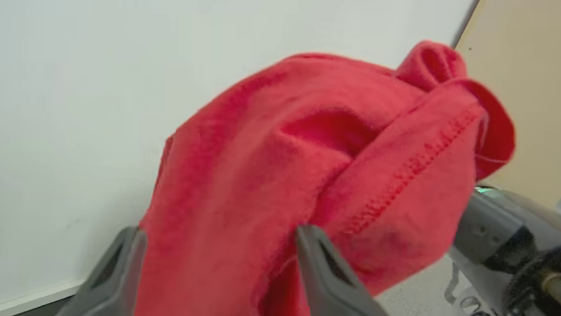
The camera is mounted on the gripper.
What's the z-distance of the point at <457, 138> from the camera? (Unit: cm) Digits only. 12.8
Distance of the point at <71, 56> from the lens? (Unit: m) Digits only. 0.495
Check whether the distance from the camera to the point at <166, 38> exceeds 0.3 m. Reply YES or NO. YES
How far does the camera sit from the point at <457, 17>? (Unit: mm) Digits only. 1597
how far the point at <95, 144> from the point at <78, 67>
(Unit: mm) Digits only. 128
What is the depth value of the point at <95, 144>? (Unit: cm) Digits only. 57.8
